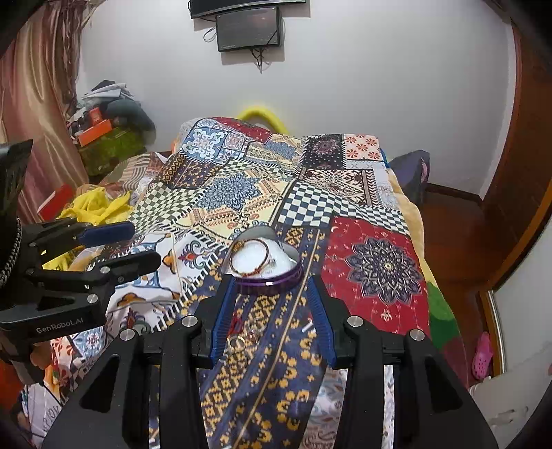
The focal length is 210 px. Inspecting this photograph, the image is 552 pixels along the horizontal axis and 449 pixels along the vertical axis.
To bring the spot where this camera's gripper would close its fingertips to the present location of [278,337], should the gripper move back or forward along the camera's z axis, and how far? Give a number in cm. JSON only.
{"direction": "forward", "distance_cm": 7.9}

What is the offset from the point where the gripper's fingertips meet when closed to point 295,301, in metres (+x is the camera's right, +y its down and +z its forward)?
(0.030, 0.050, 0.114)

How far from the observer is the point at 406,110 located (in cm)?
104.3

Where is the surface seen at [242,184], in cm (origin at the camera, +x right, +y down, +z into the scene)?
(-5.4, -8.8, 42.4)

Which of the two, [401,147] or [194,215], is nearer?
[194,215]

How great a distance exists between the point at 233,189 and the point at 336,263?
252mm

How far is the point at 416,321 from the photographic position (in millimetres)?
193

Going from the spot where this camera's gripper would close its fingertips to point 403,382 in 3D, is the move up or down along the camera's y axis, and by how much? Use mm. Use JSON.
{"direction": "down", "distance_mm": 18}

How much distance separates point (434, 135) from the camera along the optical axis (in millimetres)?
1088

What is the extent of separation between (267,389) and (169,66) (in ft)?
5.897

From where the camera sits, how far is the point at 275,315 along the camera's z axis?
23.0 centimetres

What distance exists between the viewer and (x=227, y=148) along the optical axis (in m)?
0.630

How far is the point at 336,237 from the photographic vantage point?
0.311 m

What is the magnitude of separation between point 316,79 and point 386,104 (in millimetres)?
491

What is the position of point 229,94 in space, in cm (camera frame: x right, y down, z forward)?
(-27.0, -92.3, 124.0)

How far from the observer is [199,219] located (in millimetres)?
363

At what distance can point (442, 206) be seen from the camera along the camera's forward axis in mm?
1280

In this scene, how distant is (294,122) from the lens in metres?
1.312

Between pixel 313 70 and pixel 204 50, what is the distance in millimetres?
746

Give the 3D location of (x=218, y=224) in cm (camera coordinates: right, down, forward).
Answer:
(-8.4, -0.6, 35.2)

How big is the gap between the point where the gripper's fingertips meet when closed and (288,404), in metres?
0.128

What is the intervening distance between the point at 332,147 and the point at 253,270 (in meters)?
0.580

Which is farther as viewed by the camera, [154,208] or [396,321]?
[154,208]

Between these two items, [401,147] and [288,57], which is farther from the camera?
[401,147]

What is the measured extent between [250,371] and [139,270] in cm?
14.5

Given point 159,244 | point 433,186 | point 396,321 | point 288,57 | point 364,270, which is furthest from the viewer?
point 433,186

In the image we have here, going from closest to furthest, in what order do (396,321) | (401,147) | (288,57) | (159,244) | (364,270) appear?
(396,321)
(364,270)
(159,244)
(288,57)
(401,147)
